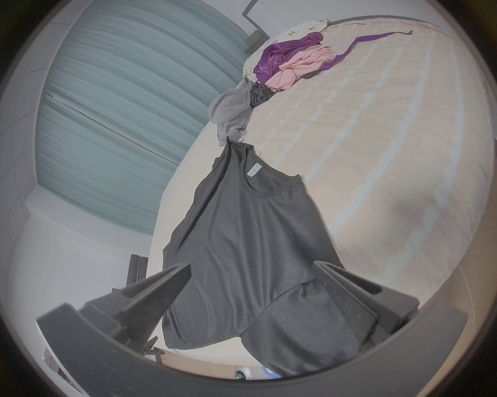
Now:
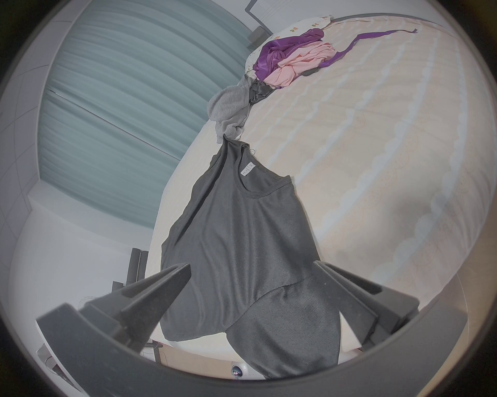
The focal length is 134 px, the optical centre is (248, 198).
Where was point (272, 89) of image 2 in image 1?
[273, 92]
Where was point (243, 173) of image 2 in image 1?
[250, 174]
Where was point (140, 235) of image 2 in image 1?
[139, 241]
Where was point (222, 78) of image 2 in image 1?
[220, 82]
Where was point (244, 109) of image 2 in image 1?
[245, 112]
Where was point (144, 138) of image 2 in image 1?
[142, 142]
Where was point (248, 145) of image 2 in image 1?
[252, 146]
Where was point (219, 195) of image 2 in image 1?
[224, 197]
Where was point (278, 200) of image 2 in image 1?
[290, 198]
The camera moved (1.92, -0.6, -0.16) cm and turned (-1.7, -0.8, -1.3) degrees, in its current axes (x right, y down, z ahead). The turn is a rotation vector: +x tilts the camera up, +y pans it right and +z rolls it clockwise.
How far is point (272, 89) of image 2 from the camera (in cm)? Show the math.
Match in image 1: (273, 92)
Lens distortion: too large to triangulate
Depth ≈ 37.7 cm
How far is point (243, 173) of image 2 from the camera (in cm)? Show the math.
Match in image 1: (250, 174)
Lens distortion: small
Corrected for the turn = (250, 174) rotated by (1.7, 0.8, 1.3) degrees = (252, 170)
Disparity in x = 252 − 243 = 9 px, too small to triangulate
Depth ≈ 27.9 cm
